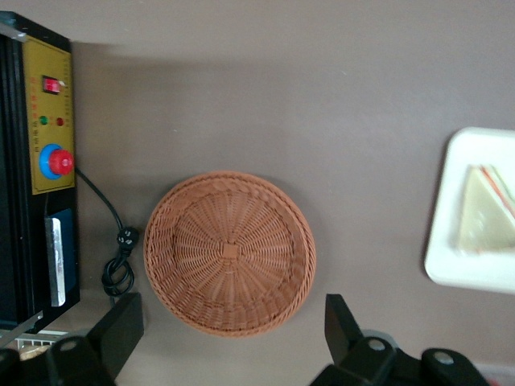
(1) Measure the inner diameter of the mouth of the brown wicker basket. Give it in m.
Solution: roughly 0.272 m
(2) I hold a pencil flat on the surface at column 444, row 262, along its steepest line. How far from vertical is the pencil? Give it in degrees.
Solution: roughly 89 deg
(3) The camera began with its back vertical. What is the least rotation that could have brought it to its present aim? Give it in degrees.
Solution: roughly 79 deg
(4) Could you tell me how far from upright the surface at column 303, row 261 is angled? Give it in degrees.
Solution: roughly 27 deg
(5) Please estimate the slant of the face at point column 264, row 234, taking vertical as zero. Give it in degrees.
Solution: roughly 89 deg
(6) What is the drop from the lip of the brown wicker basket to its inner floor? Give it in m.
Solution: roughly 0.044 m
